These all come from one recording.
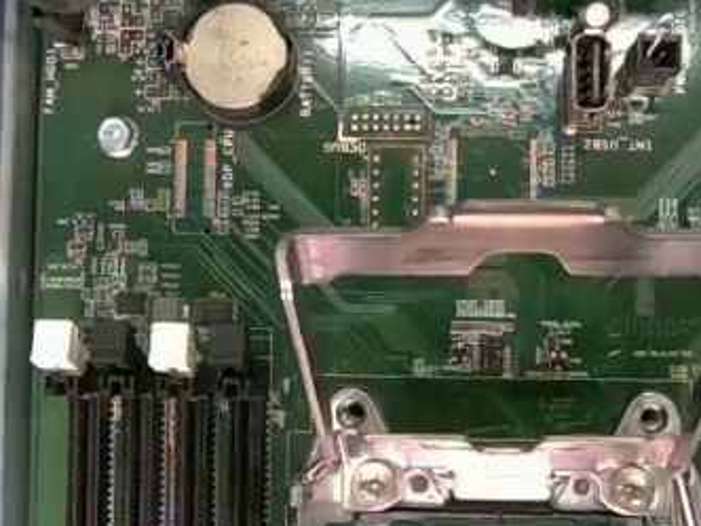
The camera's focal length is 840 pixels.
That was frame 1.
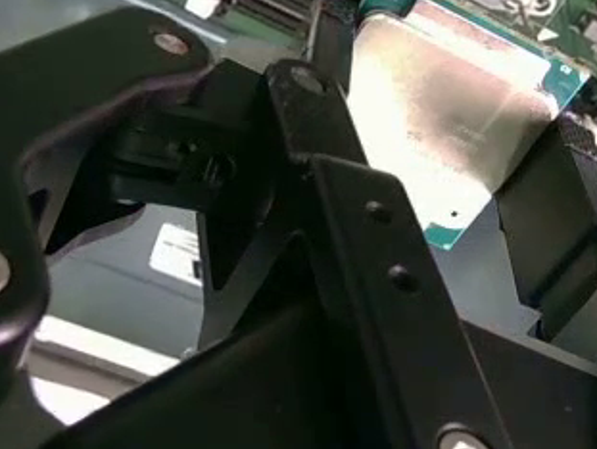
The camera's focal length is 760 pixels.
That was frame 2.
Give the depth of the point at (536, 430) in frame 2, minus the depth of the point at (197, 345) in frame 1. -7.0 centimeters
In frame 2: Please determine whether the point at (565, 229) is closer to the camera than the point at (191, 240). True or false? true
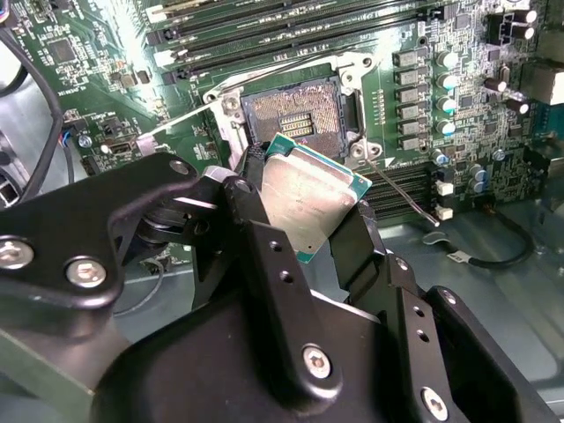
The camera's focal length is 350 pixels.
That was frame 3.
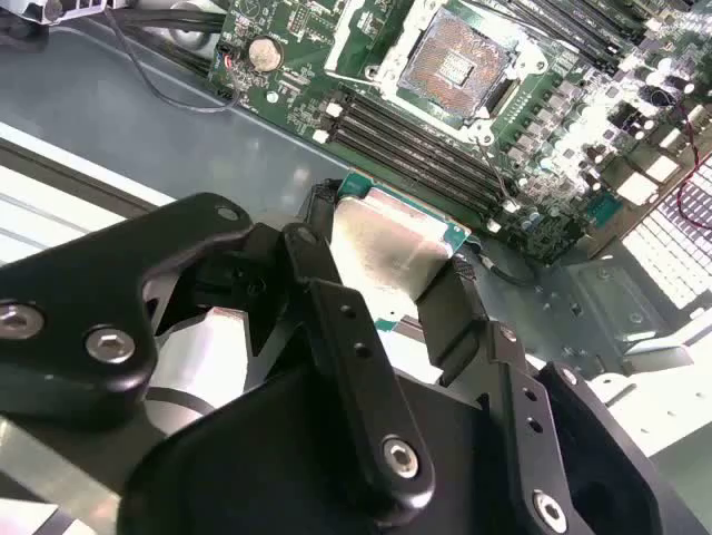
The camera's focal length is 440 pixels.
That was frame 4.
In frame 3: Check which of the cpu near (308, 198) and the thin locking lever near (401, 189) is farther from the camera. the thin locking lever
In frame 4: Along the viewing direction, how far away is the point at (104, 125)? approx. 21.8 centimeters
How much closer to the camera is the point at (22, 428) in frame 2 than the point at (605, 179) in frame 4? 24.9 centimeters
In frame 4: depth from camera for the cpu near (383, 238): approx. 14.5 centimeters
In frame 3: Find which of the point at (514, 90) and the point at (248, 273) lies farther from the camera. the point at (514, 90)
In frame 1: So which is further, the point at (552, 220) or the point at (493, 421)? the point at (493, 421)
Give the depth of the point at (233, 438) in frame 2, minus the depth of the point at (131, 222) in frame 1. -9.7 centimeters
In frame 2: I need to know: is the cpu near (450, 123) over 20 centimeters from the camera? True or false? false
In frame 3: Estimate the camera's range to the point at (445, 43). approx. 19.7 centimeters
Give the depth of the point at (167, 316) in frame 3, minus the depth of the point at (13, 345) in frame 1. 7.2 centimeters
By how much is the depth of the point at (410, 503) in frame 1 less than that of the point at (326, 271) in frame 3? 9.0 centimeters
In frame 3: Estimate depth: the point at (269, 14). approx. 18.5 centimeters
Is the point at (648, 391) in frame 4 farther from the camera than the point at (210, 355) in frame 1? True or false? true
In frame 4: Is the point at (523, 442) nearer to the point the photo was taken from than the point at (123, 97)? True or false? true
